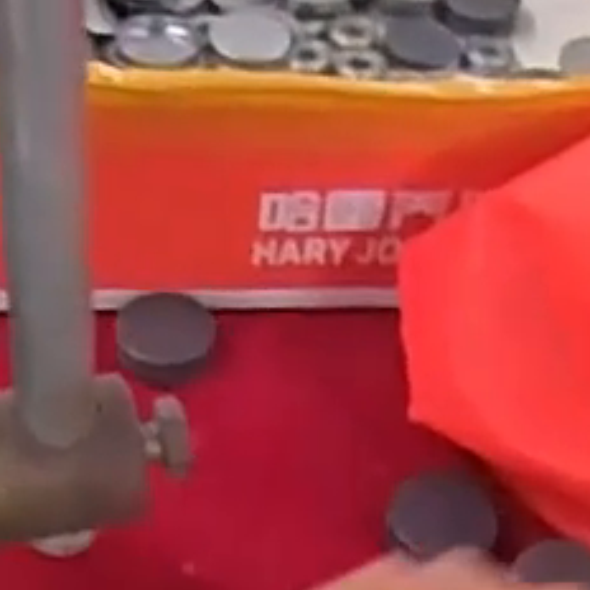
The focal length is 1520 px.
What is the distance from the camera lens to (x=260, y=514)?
0.465m

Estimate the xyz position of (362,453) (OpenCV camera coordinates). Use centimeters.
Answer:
(2.1, 5.0, 47.9)

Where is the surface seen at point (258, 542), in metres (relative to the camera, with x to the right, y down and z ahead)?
(-0.011, 0.075, 0.458)

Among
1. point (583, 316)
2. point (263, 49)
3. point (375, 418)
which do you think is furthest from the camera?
point (263, 49)

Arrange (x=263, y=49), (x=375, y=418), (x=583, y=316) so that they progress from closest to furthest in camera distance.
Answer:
1. (x=583, y=316)
2. (x=375, y=418)
3. (x=263, y=49)

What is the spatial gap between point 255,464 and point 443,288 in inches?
3.20

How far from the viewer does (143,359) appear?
49.9 cm

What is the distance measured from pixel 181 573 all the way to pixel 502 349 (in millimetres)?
116

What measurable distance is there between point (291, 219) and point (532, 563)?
0.445 feet

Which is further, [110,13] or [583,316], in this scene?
[110,13]

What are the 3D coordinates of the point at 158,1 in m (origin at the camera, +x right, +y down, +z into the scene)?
(-0.057, -0.122, 0.638)

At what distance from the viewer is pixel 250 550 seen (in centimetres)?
45.7

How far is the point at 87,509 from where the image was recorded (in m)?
0.262

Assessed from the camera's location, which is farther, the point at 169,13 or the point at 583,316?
the point at 169,13

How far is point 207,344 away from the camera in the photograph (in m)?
0.506

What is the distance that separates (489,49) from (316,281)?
17.4 centimetres

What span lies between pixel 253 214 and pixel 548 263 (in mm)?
103

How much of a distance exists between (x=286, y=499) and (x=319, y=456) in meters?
0.019

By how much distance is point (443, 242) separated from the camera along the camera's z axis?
1.504 feet

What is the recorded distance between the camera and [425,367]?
1.530 ft

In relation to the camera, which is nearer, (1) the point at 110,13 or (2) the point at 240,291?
(2) the point at 240,291

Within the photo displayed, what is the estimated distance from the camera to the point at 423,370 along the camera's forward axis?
0.467 m

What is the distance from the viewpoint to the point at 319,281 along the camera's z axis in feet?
1.702
